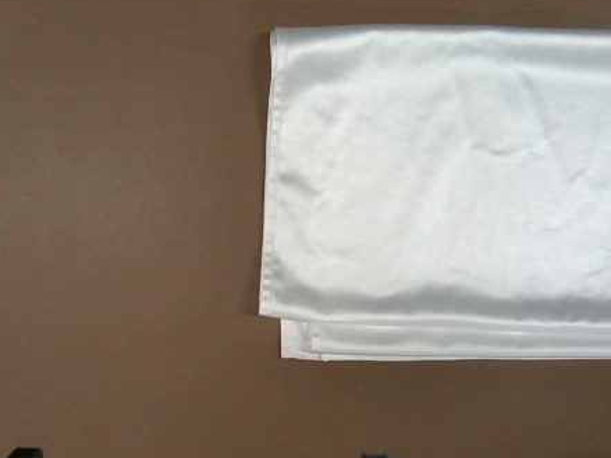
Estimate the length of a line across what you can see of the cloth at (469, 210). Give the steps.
True size ≈ 35.7 cm
Endpoints: (469, 27), (469, 357)
Size in pixels = 357 − 27 = 330 px
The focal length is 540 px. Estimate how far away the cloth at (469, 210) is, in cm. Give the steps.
Depth = focal length × true size / size in pixels = 540 × 35.7 / 330 = 58.4 cm
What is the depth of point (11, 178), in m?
0.592
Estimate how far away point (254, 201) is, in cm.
59.4
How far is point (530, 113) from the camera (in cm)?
58.4
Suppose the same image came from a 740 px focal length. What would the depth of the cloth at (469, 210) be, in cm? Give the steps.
Depth = focal length × true size / size in pixels = 740 × 35.7 / 330 = 80.1 cm
